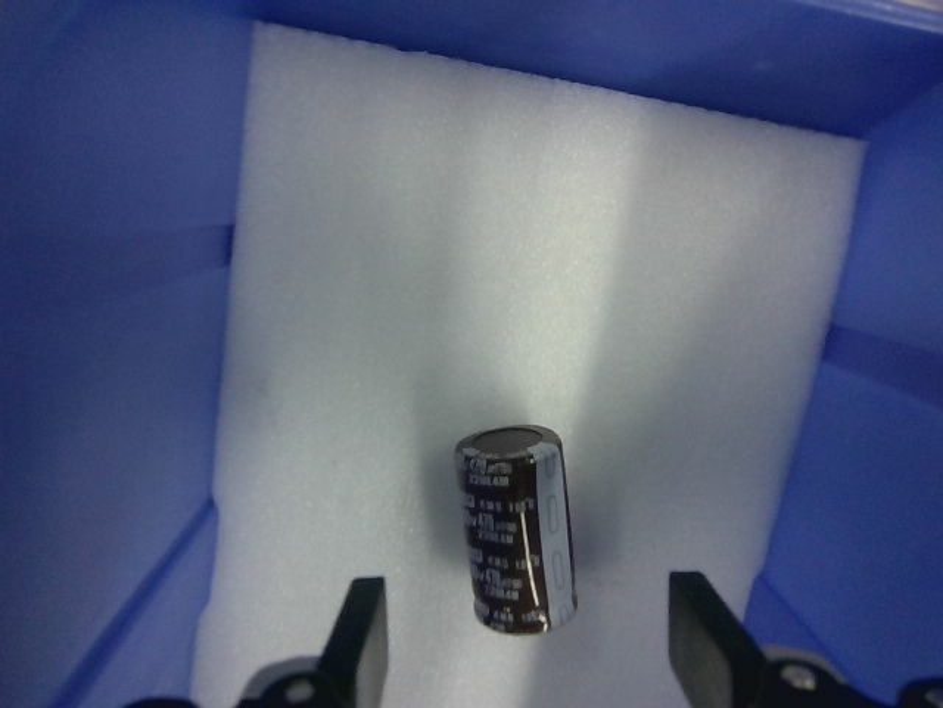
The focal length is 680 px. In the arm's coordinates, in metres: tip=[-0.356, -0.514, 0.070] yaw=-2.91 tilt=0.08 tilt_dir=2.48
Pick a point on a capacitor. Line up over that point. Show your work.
Capacitor: pixel (512, 478)
Where the gripper would land: (512, 546)
Error right in the picture ≈ -0.001 m
Error up in the picture ≈ 0.020 m
Picture right, in the arm's axes = (cos(yaw), sin(yaw)) = (cos(-2.91), sin(-2.91)) = (-0.973, -0.230)
Picture up, in the arm's axes = (-sin(yaw), cos(yaw)) = (0.230, -0.973)
Move = error right × picture right + error up × picture up = -0.001 × (-0.973, -0.230) + 0.020 × (0.230, -0.973) = (0.006, -0.019) m
Target = tip + move = (-0.356, -0.514) + (0.006, -0.019) = (-0.350, -0.533) m
Length of the move = √(0.006² + (-0.019)²) = 0.01992 m
Already lined up (within 0.02 m)? 0.01992 < 0.02, so yes
